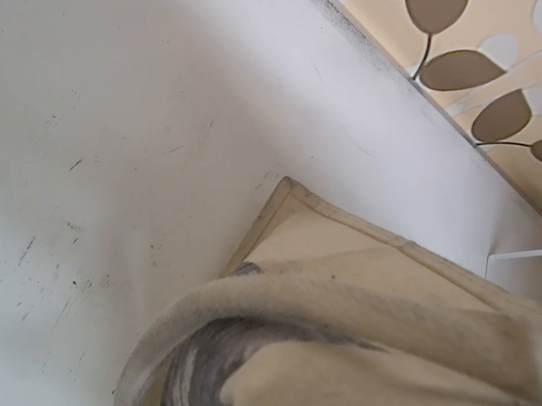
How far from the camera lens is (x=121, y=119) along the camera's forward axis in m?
0.317

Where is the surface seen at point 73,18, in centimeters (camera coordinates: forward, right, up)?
(31.3, -16.4, 14.2)

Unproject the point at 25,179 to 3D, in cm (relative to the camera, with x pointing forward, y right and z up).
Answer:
(26.8, -17.7, 1.6)

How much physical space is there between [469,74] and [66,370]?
586mm

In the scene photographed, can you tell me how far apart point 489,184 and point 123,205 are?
556mm

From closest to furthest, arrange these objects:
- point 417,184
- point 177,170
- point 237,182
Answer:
point 177,170 → point 237,182 → point 417,184

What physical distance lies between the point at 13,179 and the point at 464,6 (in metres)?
0.519

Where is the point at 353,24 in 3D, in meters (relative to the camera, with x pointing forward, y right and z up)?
(0.517, 0.105, 0.216)

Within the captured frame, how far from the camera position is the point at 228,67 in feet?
1.285

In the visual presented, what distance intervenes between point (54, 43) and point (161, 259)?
0.183 meters

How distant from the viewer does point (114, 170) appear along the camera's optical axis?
0.304 metres

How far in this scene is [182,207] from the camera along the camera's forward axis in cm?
33.0

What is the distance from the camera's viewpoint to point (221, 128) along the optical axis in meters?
0.370

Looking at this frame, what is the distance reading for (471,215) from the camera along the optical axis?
57.8 cm

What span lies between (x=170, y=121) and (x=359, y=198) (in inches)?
9.12

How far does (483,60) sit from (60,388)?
0.593m

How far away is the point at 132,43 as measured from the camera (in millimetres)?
338

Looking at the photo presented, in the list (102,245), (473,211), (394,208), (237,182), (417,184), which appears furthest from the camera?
(473,211)

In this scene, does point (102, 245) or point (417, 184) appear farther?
point (417, 184)

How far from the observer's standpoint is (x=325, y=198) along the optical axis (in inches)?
16.78

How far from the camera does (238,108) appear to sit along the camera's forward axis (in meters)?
0.387

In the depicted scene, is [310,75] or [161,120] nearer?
[161,120]

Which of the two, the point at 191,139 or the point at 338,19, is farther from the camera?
the point at 338,19
